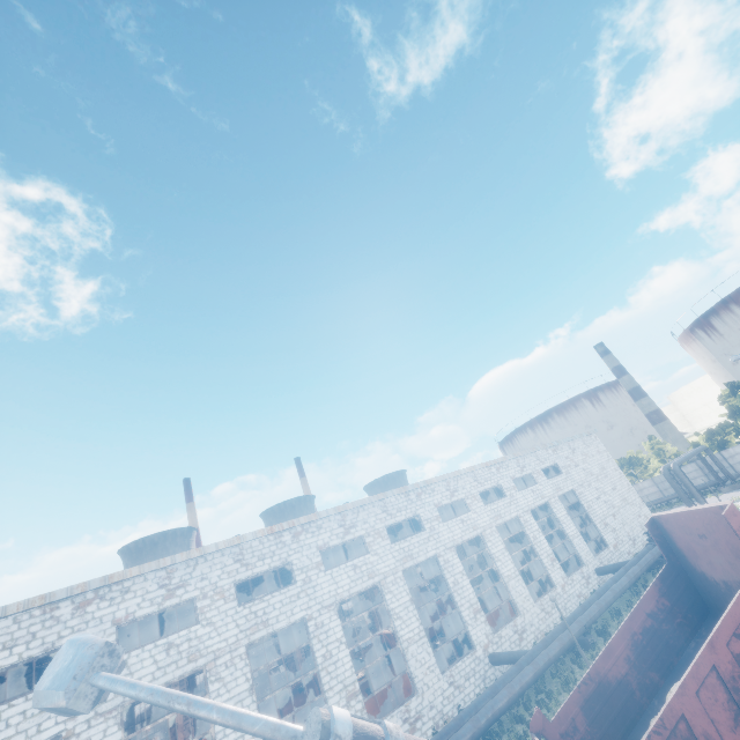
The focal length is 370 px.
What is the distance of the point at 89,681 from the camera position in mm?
2482

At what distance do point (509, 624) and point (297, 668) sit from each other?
63.5 feet

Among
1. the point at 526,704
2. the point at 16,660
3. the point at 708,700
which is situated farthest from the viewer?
the point at 526,704

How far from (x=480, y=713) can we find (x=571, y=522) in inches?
805

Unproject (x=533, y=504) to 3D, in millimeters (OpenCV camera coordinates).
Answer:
(13279, 10933, 30031)

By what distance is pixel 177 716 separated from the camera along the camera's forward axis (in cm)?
2591

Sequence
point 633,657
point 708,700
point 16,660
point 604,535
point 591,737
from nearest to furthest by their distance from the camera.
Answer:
1. point 708,700
2. point 591,737
3. point 633,657
4. point 16,660
5. point 604,535

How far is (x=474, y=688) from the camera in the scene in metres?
19.5

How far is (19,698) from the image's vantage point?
40.5ft

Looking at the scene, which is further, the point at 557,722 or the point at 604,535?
the point at 604,535

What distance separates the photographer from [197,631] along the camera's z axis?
15.5 metres

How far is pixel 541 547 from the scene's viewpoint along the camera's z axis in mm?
27719

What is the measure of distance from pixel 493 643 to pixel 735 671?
57.1ft

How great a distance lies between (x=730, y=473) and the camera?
42281mm

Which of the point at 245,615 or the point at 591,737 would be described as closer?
the point at 591,737

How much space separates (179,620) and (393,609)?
20361 millimetres

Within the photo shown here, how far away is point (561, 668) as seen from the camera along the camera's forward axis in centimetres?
1842

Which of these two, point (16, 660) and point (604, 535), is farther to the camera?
point (604, 535)

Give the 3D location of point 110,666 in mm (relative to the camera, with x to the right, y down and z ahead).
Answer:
(-1813, 2071, 2584)

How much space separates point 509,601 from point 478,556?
20161 mm

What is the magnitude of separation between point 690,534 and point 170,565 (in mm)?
19070

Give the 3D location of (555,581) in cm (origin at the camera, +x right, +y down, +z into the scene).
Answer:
(1328, 1510, 2648)

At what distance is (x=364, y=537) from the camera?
21500 millimetres
